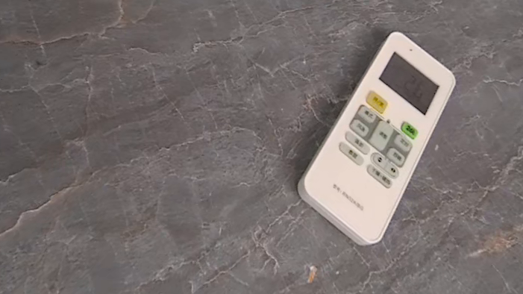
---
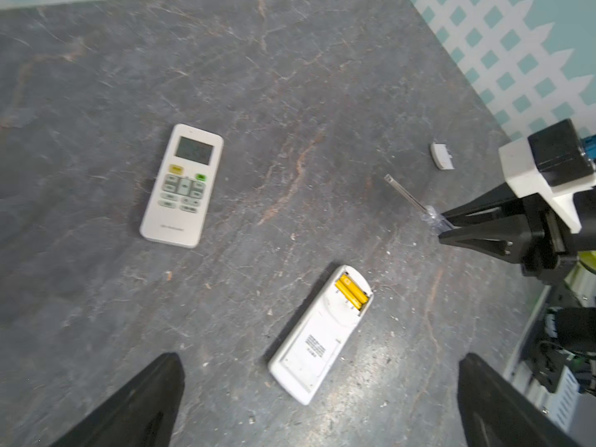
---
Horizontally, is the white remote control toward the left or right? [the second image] left
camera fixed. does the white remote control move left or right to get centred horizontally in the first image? left
